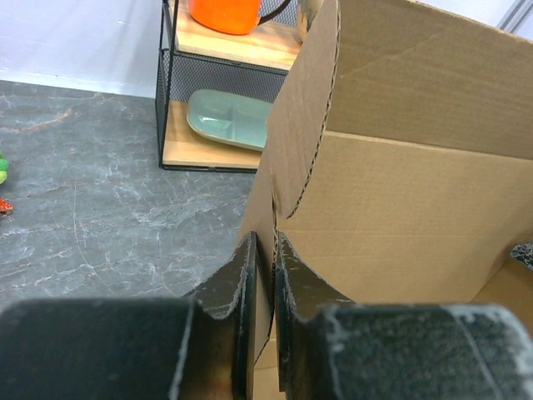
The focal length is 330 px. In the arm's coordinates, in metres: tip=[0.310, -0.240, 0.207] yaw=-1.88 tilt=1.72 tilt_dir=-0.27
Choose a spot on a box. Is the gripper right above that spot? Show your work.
Box: at (395, 175)
Where the gripper would land: (197, 387)
Error right in the image ≈ 0.069 m
Error up in the image ≈ 0.048 m
Image right, in the arm's axes = (cos(yaw), sin(yaw)) = (cos(-1.88), sin(-1.88)) = (-0.304, -0.953)
Image up, in the arm's axes = (-sin(yaw), cos(yaw)) = (0.953, -0.304)
Move = error right · image right + error up · image up = 0.069 · (-0.304, -0.953) + 0.048 · (0.953, -0.304) = (0.025, -0.080) m
Target = tip + move = (0.310, -0.240) + (0.025, -0.080) = (0.335, -0.320) m
Length of the move = √(0.025² + (-0.080)²) = 0.084 m
Lined up (within 0.02 m)? 0.084 ≥ 0.02, so no
